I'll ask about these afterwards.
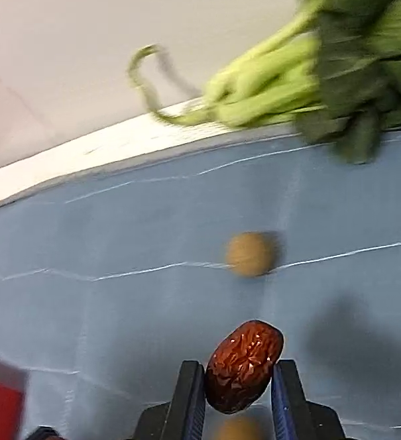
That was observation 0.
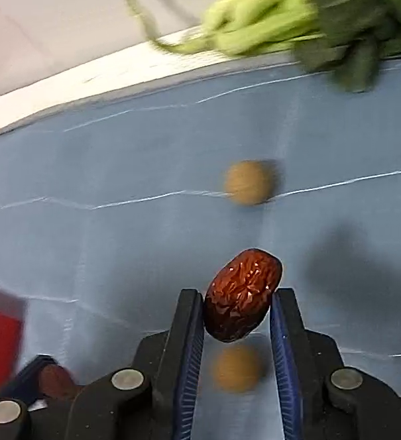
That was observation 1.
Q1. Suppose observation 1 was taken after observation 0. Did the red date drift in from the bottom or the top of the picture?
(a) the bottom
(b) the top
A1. (a) the bottom

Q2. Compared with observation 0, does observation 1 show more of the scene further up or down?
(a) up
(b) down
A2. (b) down

